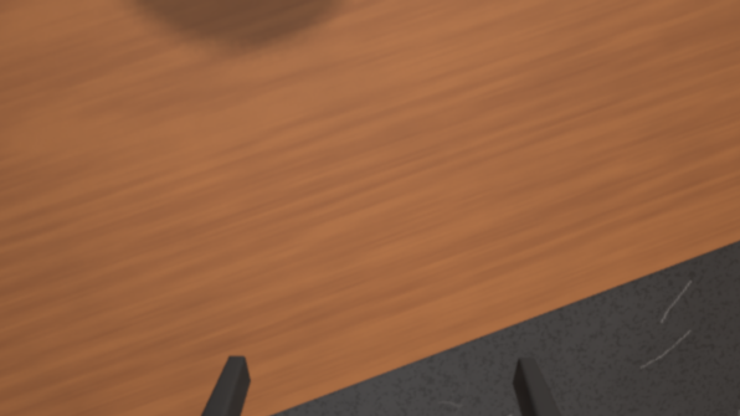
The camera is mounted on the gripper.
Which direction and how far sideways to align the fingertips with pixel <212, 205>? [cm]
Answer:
5.8 cm to the left.
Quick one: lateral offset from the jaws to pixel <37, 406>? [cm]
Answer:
12.7 cm to the left.
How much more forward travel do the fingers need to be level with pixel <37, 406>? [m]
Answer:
0.025 m.
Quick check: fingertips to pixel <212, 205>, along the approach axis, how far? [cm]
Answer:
5.7 cm.
